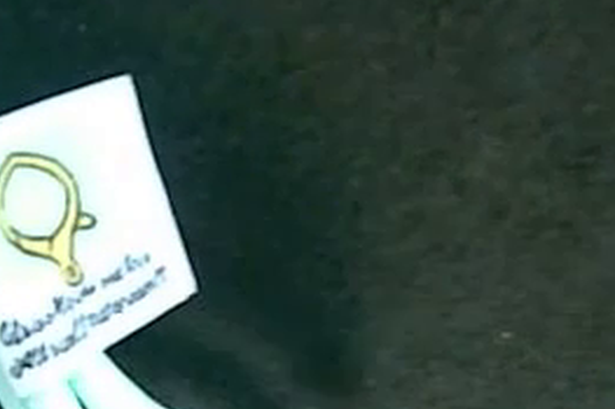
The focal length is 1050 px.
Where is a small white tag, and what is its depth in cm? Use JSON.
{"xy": [52, 213], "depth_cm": 12.0}
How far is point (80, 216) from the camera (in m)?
0.122
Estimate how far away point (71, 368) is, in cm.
12.4
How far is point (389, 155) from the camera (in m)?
0.137
